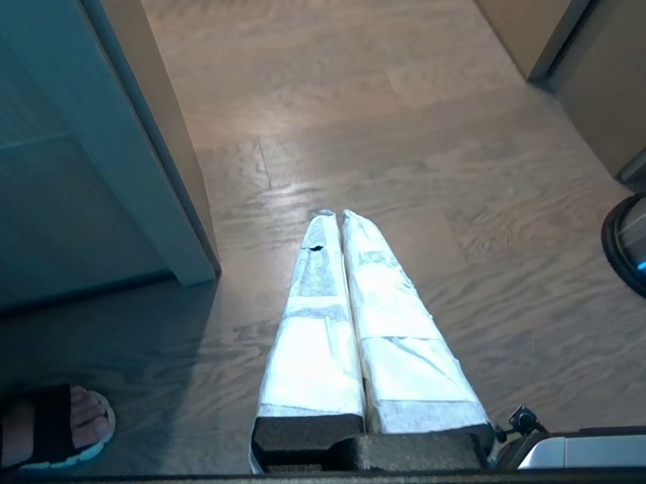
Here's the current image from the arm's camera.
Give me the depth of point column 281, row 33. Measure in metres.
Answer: Approximately 1.096 m.
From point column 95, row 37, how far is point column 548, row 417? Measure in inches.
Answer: 30.5 in or so.
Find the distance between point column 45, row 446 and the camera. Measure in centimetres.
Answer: It's about 60.3 cm away.
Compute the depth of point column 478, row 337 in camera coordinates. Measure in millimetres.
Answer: Its depth is about 751 mm.
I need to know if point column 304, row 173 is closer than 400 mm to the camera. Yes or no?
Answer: no
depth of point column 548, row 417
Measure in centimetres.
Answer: Close to 69.5 cm.
